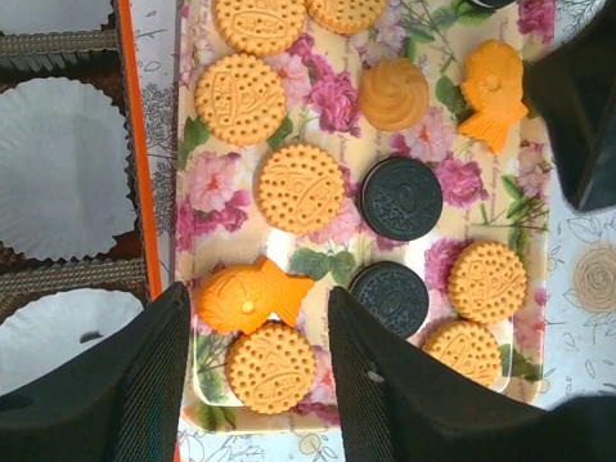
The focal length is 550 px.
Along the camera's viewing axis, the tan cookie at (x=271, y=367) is 29.6 centimetres out.
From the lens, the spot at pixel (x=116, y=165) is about 27.1 centimetres away.
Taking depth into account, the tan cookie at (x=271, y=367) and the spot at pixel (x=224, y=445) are 5.5 centimetres apart.
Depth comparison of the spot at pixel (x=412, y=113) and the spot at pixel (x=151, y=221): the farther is the spot at pixel (x=412, y=113).
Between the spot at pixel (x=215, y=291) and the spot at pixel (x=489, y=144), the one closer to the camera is the spot at pixel (x=215, y=291).
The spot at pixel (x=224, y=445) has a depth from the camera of 30.5 centimetres.
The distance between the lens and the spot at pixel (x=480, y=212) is 33.5 centimetres.
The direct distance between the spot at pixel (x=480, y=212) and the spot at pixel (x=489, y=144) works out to 4.0 centimetres.
